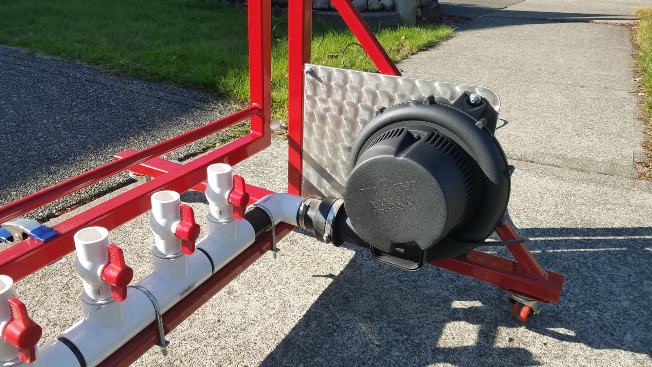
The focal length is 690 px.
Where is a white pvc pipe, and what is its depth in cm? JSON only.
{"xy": [160, 284], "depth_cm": 109.3}
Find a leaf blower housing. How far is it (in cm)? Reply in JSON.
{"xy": [419, 183], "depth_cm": 104.6}
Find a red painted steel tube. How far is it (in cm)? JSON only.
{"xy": [192, 301], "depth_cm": 114.4}
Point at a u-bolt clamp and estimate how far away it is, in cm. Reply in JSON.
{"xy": [158, 317], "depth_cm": 107.7}
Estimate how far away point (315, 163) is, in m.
1.515
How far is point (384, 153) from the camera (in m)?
1.070
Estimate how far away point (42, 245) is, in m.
1.120
